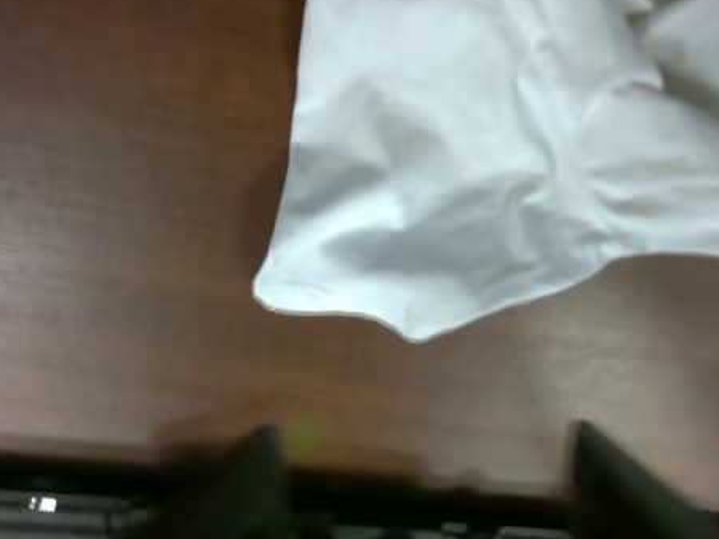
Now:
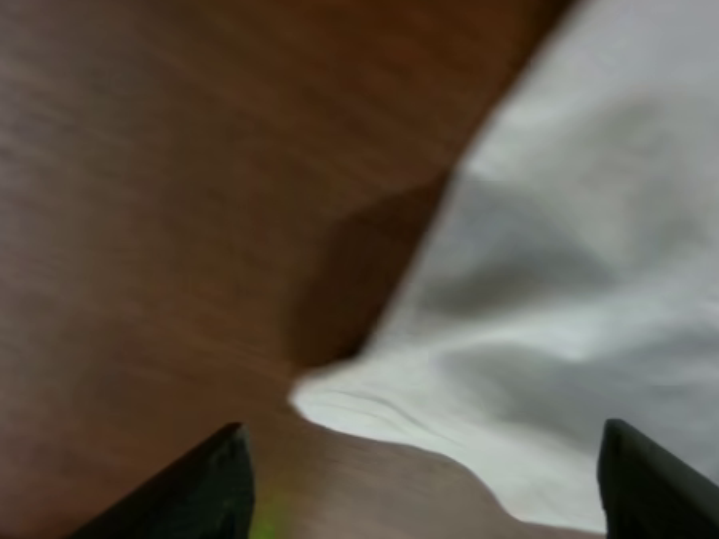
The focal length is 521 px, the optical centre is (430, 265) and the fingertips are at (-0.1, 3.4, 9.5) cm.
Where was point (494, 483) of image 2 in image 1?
[391, 319]
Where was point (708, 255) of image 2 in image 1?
[437, 145]
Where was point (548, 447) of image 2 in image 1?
[397, 279]
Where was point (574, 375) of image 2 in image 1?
[403, 236]
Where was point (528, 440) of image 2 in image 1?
[385, 279]
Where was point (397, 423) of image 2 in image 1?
[317, 294]
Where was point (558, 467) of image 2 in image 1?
[408, 291]
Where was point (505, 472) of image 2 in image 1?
[388, 308]
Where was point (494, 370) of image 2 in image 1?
[354, 245]
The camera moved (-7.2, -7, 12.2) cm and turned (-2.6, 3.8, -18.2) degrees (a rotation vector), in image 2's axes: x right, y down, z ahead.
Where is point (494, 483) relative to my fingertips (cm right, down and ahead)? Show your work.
In image 1: (391, 319)
Lens distortion: small
With the camera's turn undone = (391, 319) rotated by (2.6, -3.8, 18.2) degrees = (345, 276)
Disparity in y = 276 - 483 = -207 px
Pixels from centre = 276 - 265 = 11 px
Depth = (focal length * move down - pixels from centre * move ahead) / disparity = (521 * (-7) - 11 * 12.2) / (-207) = (-3647 - 134.2) / (-207) = -3781.2 / (-207) = 18.3 cm
Right of the camera = (x - centre x) * depth / focal length = (494 - 430) * 18.3 / 521 = 2.2 cm
Down from the camera = (y - centre y) * depth / focal length = (483 - 265) * 18.3 / 521 = 7.7 cm
Offset = (right, down, depth) - fingertips = (2.2, 7.7, 18.3) - (-0.1, 3.4, 9.5) = (2.3, 4.3, 8.8) cm
Would the fingertips close on that exact spot? no
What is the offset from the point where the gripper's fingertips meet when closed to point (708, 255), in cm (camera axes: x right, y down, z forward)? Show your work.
In image 1: (437, 145)
Lens distortion: small
With the camera's turn undone = (437, 145) rotated by (2.6, -3.8, 18.2) degrees = (444, 123)
Disparity in x = 444 - 708 = -264 px
Pixels from centre = 444 - 430 = 14 px
Depth = (focal length * move right - pixels from centre * move ahead) / disparity = (521 * (-7.2) - 14 * 12.2) / (-264) = (-3751.2 - 170.8) / (-264) = -3922 / (-264) = 14.9 cm
Right of the camera = (x - centre x) * depth / focal length = (708 - 430) * 14.9 / 521 = 8.0 cm
Down from the camera = (y - centre y) * depth / focal length = (255 - 265) * 14.9 / 521 = -0.3 cm
Offset = (right, down, depth) - fingertips = (8.0, -0.3, 14.9) - (-0.1, 3.4, 9.5) = (8.1, -3.7, 5.4) cm
Would the fingertips close on that exact spot? no
